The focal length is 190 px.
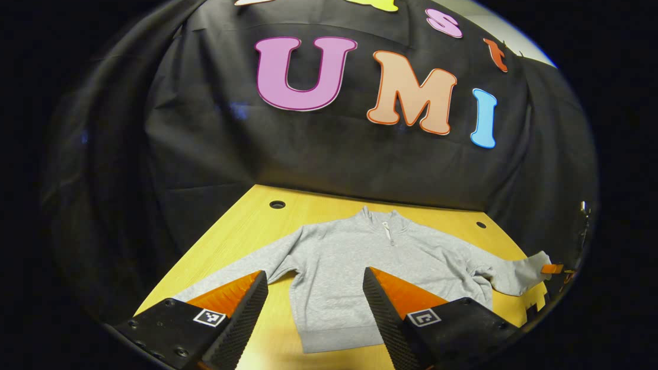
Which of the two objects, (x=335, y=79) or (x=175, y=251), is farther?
(x=175, y=251)

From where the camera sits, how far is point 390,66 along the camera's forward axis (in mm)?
480

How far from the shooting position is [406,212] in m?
0.65

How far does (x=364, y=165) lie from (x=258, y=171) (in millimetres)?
384

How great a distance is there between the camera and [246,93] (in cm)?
52.7

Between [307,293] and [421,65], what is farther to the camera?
[421,65]

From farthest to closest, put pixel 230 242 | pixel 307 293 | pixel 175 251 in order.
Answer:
pixel 175 251
pixel 230 242
pixel 307 293

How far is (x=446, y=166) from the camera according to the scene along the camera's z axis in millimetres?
620

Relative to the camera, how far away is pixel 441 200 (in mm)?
676

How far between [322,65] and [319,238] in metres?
0.57

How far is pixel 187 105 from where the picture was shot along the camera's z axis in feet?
1.56

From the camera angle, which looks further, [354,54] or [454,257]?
[354,54]

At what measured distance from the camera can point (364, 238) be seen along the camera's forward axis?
483 mm

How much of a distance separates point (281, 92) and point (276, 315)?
653 millimetres

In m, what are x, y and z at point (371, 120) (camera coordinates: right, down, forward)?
(0.140, -0.236, 0.566)

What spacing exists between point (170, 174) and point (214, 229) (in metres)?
0.36

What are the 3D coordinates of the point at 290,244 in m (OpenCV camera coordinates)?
(-0.086, 0.152, 0.401)

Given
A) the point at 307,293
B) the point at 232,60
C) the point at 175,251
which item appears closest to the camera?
the point at 307,293

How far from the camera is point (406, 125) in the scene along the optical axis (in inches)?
22.53

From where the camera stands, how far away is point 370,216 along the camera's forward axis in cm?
58.1

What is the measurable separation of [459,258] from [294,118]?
2.266 feet

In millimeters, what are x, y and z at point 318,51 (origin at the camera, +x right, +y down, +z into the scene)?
(-25, -477, 458)

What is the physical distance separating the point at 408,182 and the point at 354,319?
553 millimetres
